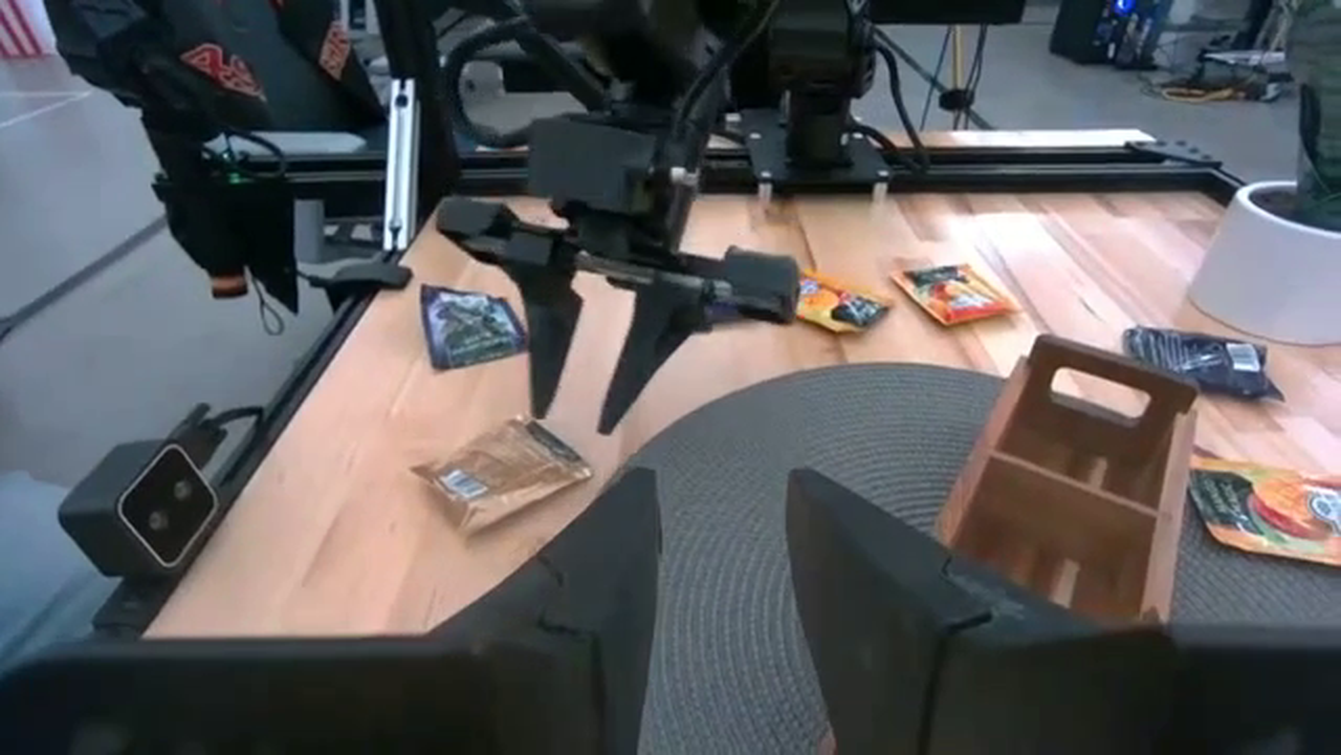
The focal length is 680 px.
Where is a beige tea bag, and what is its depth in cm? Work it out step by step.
Location: (514, 464)
Endpoints: (445, 498), (562, 442)
Size in the image = sqrt((562 - 445)^2 + (498 - 442)^2) = 130 px
Actual size: about 6.6 cm
Distance from the camera = focal length * actual size / size in the image = 680 * 6.6 / 130 = 34.5 cm
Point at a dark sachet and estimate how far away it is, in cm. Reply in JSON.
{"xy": [1222, 363], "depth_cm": 40.4}
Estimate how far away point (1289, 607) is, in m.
0.285
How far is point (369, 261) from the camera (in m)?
0.562
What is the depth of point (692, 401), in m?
0.403
